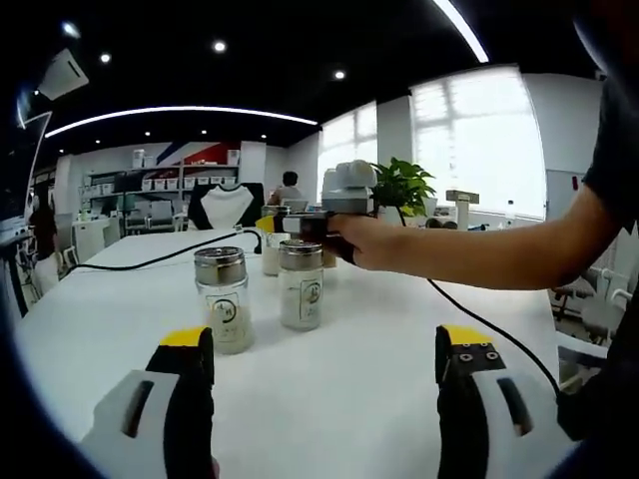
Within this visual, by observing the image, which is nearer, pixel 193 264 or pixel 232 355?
pixel 232 355

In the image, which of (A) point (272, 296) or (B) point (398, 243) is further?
(A) point (272, 296)

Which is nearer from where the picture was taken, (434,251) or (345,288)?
(434,251)

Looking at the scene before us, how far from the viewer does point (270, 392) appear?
11.4 centimetres

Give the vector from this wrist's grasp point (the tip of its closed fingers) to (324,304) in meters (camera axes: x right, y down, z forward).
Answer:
(0.001, 0.035, 0.139)

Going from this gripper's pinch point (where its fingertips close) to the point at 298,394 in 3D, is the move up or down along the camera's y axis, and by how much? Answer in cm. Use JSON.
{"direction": "down", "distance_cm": 5.7}

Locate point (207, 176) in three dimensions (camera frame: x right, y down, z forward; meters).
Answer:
(-2.679, -1.415, 4.051)

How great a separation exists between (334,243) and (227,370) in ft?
0.70

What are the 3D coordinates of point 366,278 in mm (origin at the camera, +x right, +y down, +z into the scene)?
(72, 71, 364)

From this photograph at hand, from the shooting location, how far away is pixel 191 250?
50.5 centimetres

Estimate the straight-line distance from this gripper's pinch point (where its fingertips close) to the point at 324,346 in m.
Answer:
0.07

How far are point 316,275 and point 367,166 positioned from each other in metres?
0.16

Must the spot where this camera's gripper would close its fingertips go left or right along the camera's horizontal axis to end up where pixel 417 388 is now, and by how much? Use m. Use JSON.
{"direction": "right", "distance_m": 0.070}

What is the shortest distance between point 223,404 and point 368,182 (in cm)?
28.2

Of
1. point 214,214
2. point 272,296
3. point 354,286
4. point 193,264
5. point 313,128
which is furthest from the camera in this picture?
point 313,128

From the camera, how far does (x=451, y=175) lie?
2.01 m

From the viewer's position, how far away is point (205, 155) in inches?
160.86

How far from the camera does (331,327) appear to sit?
0.684 feet

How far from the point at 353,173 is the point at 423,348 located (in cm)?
21.7

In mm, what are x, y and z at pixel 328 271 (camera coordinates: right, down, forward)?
(5, 63, 402)

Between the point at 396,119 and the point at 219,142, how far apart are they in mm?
4034

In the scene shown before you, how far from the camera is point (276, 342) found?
176mm

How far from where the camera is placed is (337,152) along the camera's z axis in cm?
372.1

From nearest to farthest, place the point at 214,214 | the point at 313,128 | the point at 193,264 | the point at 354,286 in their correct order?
1. the point at 354,286
2. the point at 193,264
3. the point at 214,214
4. the point at 313,128

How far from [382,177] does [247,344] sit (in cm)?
88.9

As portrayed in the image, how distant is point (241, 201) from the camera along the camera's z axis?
111.0cm

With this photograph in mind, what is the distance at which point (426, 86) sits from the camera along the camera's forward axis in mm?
2001
